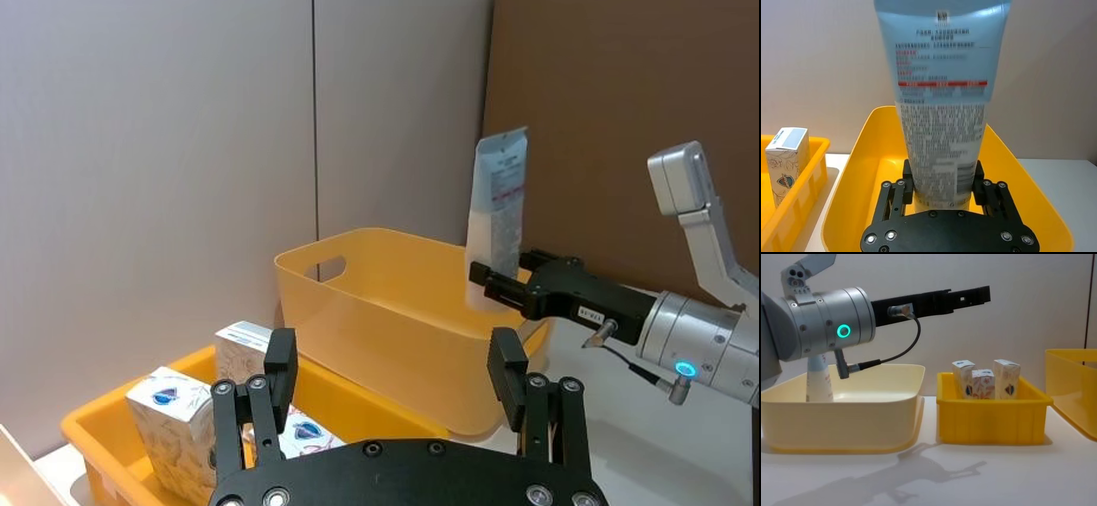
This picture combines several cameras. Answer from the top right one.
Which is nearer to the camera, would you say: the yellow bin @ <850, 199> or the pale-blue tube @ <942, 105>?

The pale-blue tube

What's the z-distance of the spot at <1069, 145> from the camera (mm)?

Approximately 493 mm

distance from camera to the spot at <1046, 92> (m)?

Approximately 0.426 m

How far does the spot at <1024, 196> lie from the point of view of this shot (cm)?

Approximately 23.9 cm

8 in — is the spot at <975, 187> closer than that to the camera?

Yes

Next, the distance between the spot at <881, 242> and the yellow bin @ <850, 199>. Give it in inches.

Approximately 5.2 in

